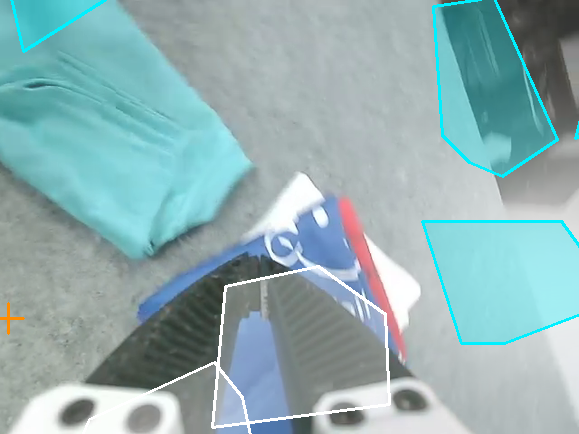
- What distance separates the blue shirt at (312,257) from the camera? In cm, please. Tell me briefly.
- Roughly 29.7 cm from the viewpoint.
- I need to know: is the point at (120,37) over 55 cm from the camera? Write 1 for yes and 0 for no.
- 0
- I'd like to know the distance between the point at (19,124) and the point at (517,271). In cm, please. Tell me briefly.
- About 48.2 cm apart.
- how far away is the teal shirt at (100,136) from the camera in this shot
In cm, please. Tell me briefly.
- 27.8 cm from the camera.
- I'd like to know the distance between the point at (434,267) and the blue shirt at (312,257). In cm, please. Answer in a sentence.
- I'd say 17.1 cm.
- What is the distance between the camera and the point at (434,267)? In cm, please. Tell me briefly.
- Somewhere near 40.8 cm.
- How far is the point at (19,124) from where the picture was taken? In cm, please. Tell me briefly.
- Roughly 25.9 cm from the viewpoint.
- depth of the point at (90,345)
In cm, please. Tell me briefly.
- Close to 28.5 cm.
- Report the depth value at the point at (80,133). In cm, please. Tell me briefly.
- Roughly 27.3 cm.
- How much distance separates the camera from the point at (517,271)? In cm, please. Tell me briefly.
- About 45.5 cm.
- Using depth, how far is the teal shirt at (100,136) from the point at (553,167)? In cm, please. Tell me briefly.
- Estimated: 133.1 cm.
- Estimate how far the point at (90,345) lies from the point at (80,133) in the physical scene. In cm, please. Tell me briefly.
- Roughly 14.5 cm in a straight line.
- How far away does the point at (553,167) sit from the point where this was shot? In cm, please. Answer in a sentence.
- That's 123.1 cm.
